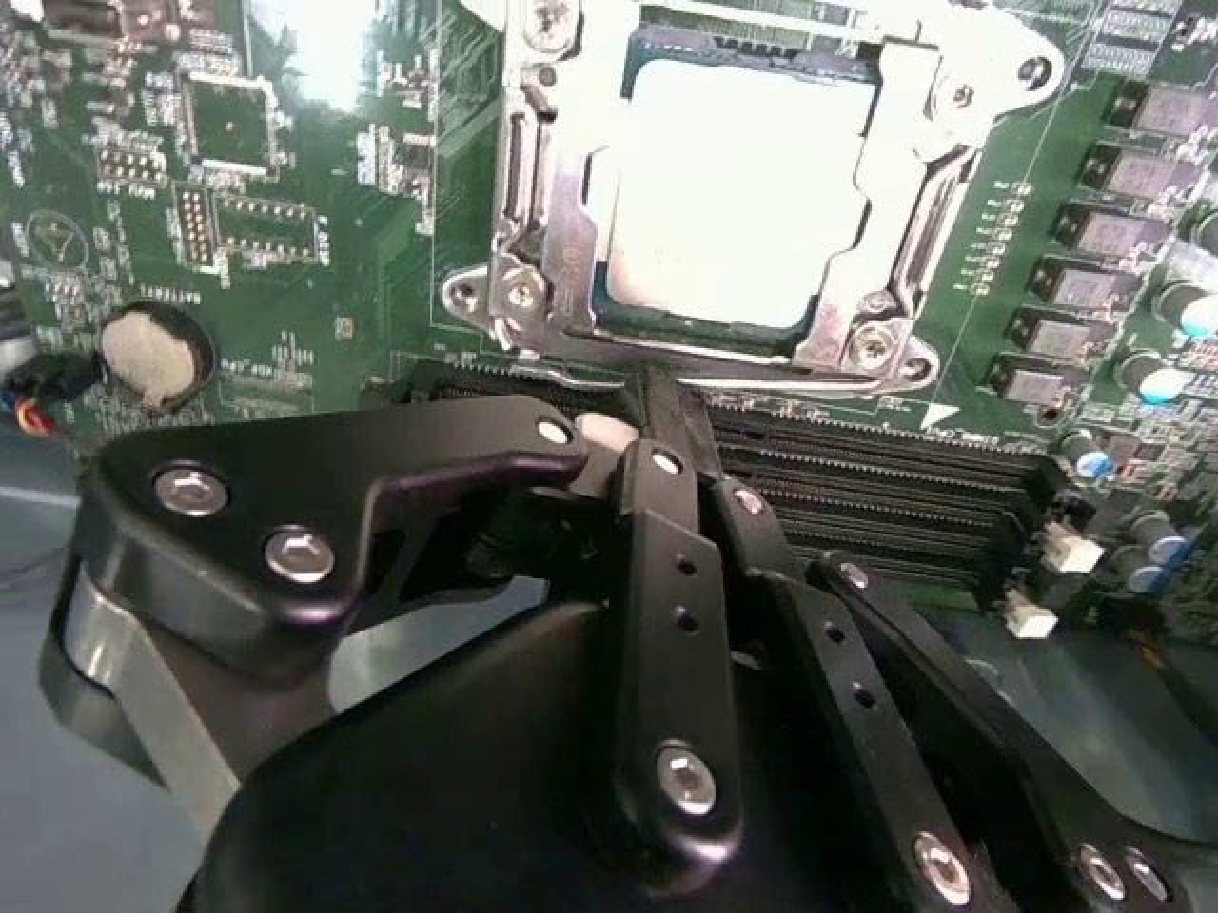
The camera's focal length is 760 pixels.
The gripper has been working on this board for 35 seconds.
In terms of distance to the camera, which is greater: the cpu located at <733, 189> or the round coin battery located at <157, 356>?
Answer:
The round coin battery
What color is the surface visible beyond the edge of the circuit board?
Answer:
Gray
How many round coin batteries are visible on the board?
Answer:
One
For a 4 inches opening, is the cpu located at <733, 189> narrow enough? (Y/N)
Answer:
Y
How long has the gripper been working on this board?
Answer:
35 seconds
How far is the green motherboard located at <288, 212> from where the picture was taken, in inches?
Answer:
5.8 inches
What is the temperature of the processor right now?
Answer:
Can't tell from the photo
